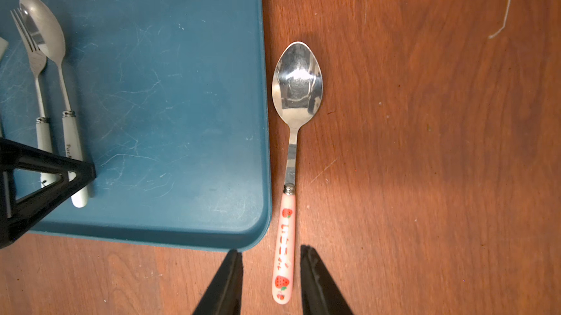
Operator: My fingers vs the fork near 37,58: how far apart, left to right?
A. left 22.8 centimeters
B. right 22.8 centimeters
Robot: A. left 22.8 centimeters
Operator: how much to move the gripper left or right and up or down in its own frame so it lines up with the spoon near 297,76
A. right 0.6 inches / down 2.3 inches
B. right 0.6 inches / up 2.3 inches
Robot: B. right 0.6 inches / up 2.3 inches
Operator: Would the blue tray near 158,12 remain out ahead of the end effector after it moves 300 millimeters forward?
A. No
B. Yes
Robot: A. No
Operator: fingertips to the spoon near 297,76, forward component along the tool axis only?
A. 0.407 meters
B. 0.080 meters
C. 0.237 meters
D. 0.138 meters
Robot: B. 0.080 meters
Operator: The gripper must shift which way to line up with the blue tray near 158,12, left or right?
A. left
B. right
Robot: A. left
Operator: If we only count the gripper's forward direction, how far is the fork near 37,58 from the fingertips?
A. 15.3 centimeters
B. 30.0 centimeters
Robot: A. 15.3 centimeters
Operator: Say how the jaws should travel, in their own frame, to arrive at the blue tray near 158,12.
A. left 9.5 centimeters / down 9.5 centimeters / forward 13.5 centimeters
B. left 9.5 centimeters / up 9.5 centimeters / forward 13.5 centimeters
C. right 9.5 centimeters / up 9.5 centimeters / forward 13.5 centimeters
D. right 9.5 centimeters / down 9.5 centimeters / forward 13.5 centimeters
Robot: B. left 9.5 centimeters / up 9.5 centimeters / forward 13.5 centimeters
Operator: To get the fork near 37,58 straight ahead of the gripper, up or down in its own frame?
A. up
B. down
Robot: A. up
